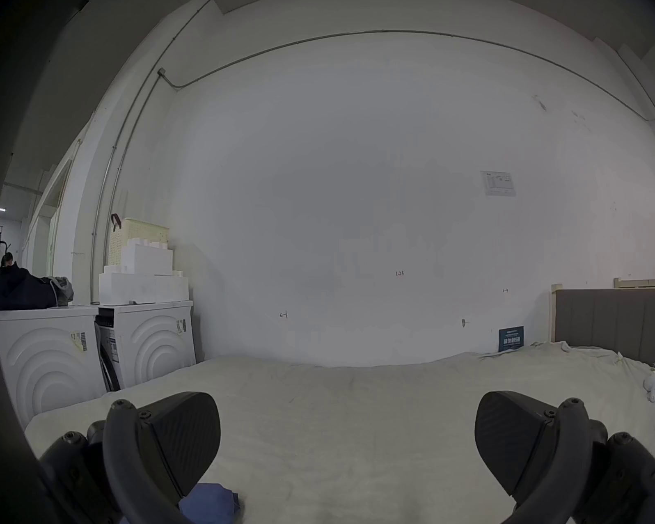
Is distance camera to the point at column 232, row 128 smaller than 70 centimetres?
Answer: nope
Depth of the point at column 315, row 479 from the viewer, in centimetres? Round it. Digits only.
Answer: 32
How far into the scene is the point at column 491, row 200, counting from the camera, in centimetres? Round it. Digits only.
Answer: 110
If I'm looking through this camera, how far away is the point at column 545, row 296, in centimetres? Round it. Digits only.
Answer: 96
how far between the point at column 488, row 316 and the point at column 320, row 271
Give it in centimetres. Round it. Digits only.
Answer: 96
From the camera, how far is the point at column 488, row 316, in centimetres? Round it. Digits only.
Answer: 104
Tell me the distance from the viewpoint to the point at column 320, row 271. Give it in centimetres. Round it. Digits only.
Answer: 126
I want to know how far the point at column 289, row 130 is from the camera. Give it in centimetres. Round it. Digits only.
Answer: 142
